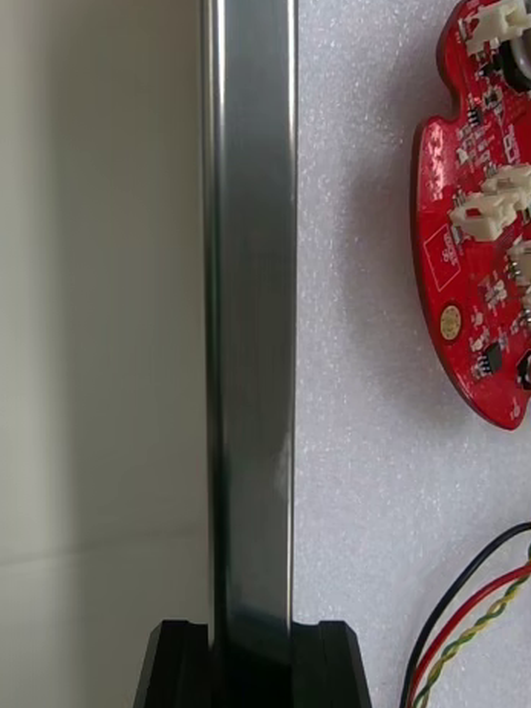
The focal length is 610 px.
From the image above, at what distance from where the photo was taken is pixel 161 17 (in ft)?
0.402

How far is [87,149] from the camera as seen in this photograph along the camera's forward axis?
0.403 ft

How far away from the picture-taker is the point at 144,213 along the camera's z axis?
0.419 feet

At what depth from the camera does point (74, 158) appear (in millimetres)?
122

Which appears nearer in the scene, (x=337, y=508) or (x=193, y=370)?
(x=193, y=370)

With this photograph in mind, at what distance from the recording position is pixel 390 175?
171 millimetres

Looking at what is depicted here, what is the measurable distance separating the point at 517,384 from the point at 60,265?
14.1cm

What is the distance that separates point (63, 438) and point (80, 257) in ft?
0.132

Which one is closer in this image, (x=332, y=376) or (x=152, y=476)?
(x=152, y=476)

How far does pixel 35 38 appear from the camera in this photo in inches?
4.51

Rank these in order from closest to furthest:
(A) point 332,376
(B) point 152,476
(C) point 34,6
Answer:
1. (C) point 34,6
2. (B) point 152,476
3. (A) point 332,376

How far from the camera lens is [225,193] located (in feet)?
0.253

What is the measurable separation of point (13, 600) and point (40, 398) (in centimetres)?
4.7

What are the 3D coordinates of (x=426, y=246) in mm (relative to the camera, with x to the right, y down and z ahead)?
(43, -28, 160)

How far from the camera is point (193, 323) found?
0.140 m

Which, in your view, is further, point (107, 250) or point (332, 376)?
point (332, 376)

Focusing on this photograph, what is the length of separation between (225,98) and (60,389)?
78 millimetres

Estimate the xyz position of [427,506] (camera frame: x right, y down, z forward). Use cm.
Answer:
(5.3, 5.0, 20.0)

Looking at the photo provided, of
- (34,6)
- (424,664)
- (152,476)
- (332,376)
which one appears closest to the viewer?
(34,6)

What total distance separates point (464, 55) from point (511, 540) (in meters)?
0.172

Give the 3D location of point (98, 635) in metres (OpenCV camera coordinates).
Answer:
(-0.040, 0.068, 0.145)

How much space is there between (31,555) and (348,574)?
94 millimetres

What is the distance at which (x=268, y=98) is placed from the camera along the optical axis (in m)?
0.077
